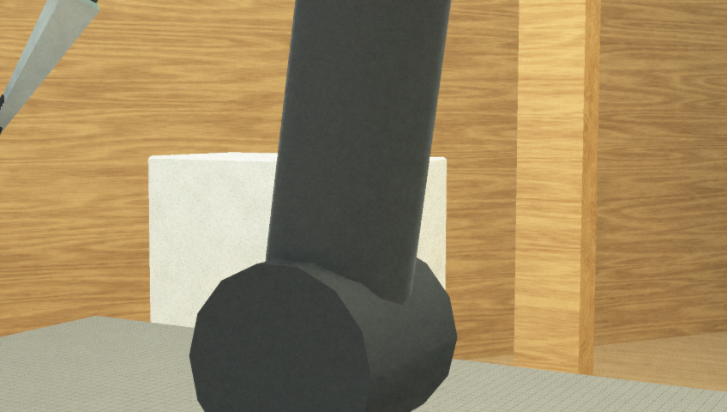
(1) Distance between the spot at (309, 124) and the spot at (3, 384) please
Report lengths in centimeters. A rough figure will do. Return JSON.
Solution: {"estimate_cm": 79}
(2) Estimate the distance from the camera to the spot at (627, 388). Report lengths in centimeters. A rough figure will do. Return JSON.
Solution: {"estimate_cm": 121}
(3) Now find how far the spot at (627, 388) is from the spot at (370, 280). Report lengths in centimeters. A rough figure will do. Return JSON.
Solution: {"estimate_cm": 72}
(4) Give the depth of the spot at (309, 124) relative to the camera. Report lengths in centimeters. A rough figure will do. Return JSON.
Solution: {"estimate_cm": 56}
